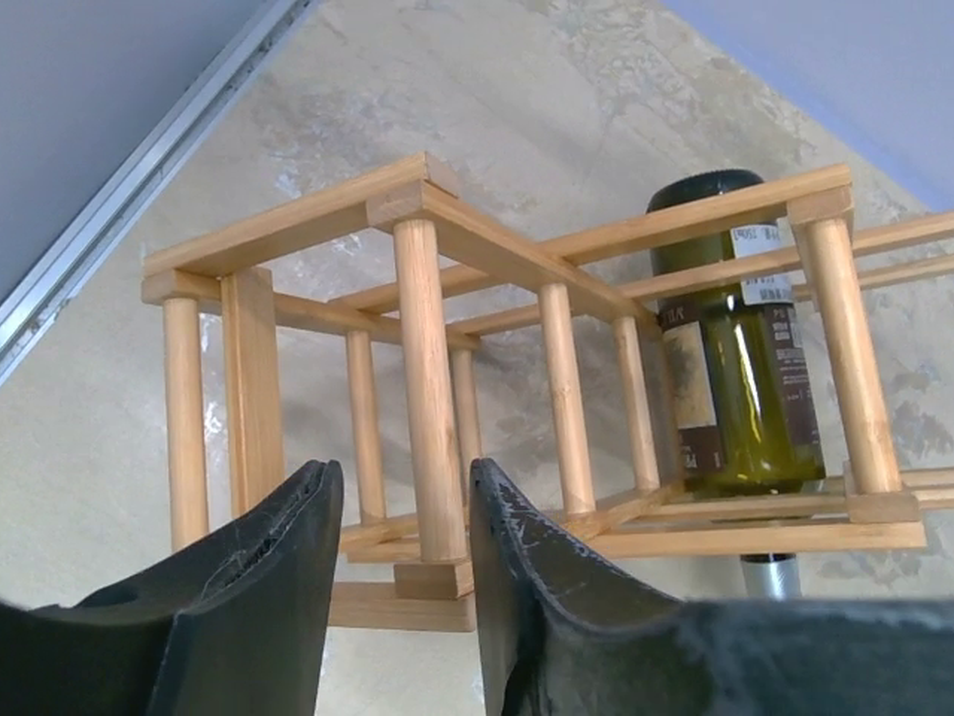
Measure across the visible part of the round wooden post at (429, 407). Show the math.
True size: about 9.6 cm
Edge pixels: (411, 219), (444, 559)
Apparent size = sqrt((444 - 411)^2 + (559 - 219)^2) = 342 px
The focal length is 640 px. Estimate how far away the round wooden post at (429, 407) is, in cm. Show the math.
Depth = focal length * true size / apparent size = 640 * 9.6 / 342 = 18.0 cm
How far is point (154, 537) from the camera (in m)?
0.365
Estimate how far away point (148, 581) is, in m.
0.078
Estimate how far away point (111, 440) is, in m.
0.369
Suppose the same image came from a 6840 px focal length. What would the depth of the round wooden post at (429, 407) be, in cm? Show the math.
Depth = focal length * true size / apparent size = 6840 * 9.6 / 342 = 192.0 cm
